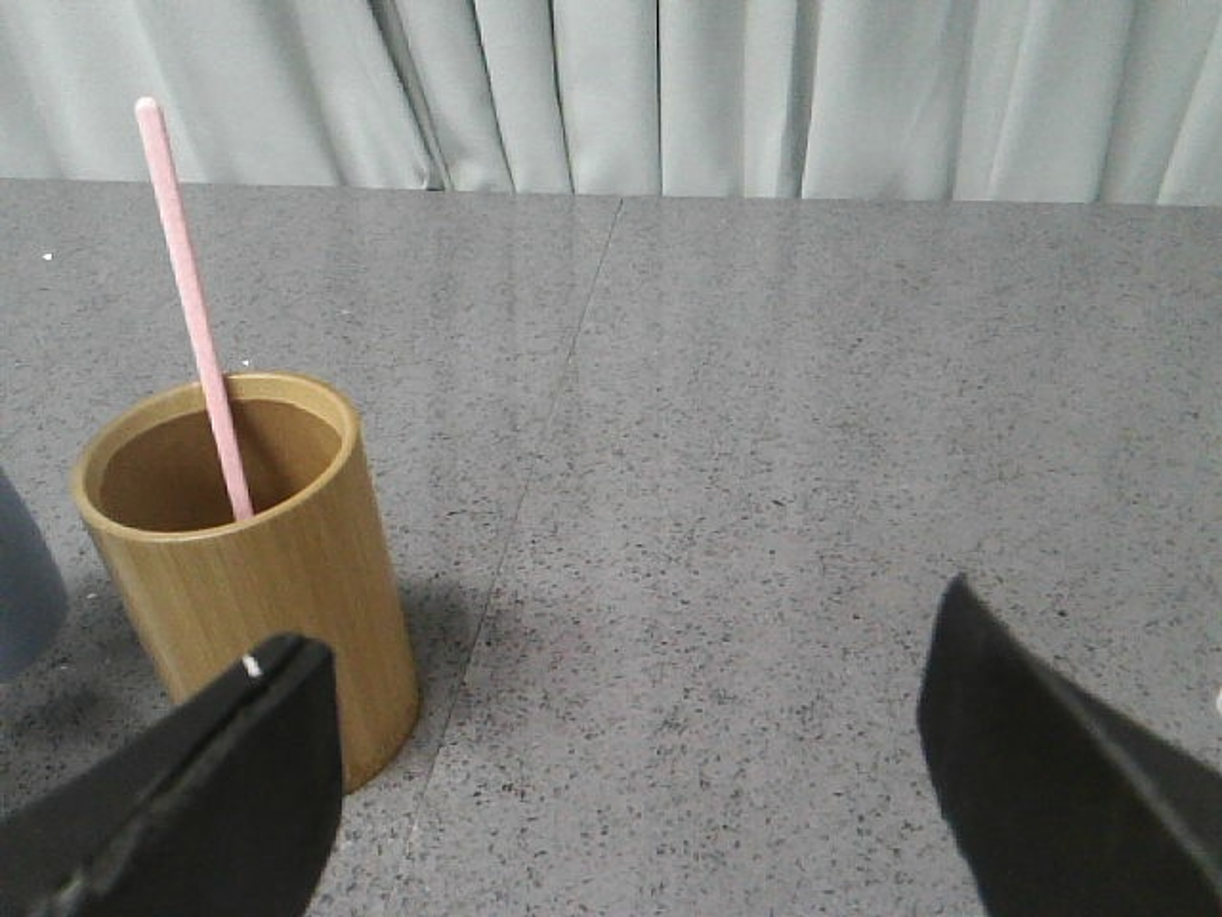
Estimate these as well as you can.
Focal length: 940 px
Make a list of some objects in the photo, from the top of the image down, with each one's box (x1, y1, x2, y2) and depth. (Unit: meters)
1. white curtain: [0, 0, 1222, 204], 0.660 m
2. pink straw: [136, 97, 254, 520], 0.293 m
3. brown cup: [73, 373, 418, 791], 0.262 m

